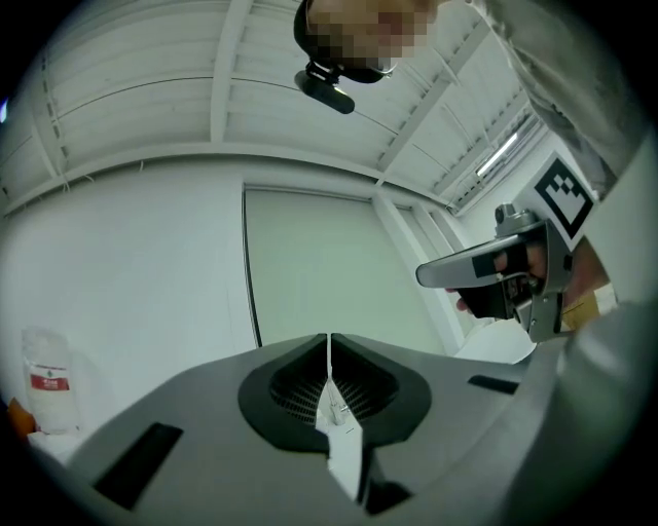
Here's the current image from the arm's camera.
In terms of distance to the camera, which is greater: point [317, 272] or point [374, 272]?
Answer: point [374, 272]
In terms of distance to the camera, which is greater: point [389, 338] or point [401, 173]?
Answer: point [401, 173]
In terms of distance to the camera, which is greater: point [387, 285] or point [444, 146]?
Answer: point [444, 146]
Work out how far point [445, 240] is from the camera's viewpoint.
Answer: 6.8 ft
What's the spatial distance between point [389, 338] and point [444, 146]?
Answer: 9.2 ft
